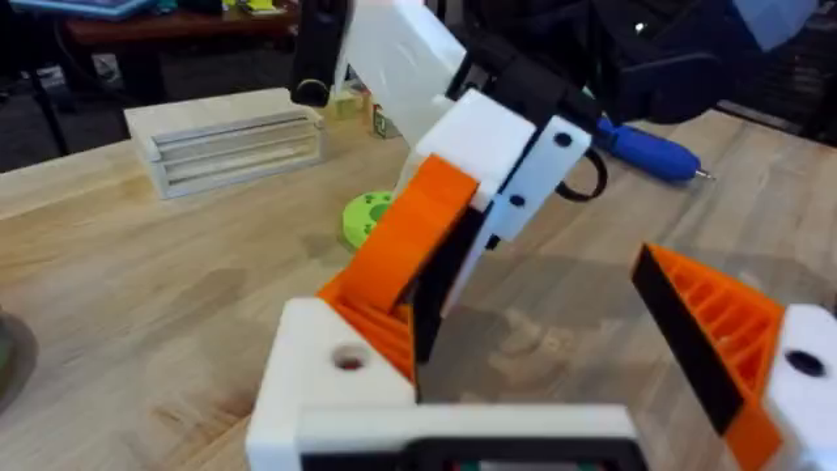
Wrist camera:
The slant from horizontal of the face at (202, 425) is 0°.
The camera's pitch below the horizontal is 37°.
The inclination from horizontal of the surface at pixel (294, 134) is 73°.
